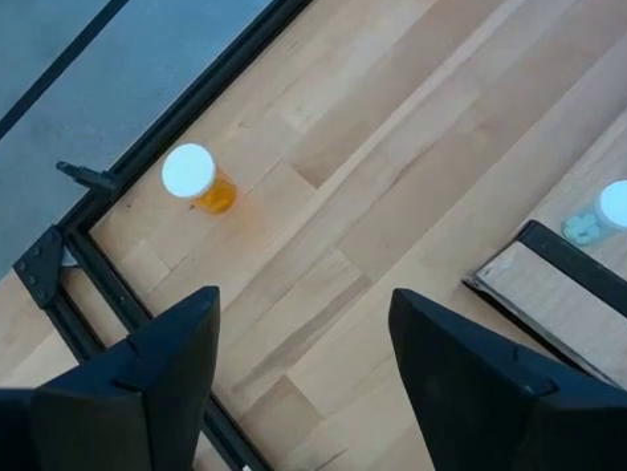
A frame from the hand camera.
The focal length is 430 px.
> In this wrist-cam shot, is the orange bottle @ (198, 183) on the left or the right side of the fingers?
left
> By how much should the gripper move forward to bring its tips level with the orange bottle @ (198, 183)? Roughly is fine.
around 24 centimetres
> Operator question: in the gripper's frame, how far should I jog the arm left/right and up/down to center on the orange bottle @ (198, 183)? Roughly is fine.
left 7 centimetres, then down 2 centimetres
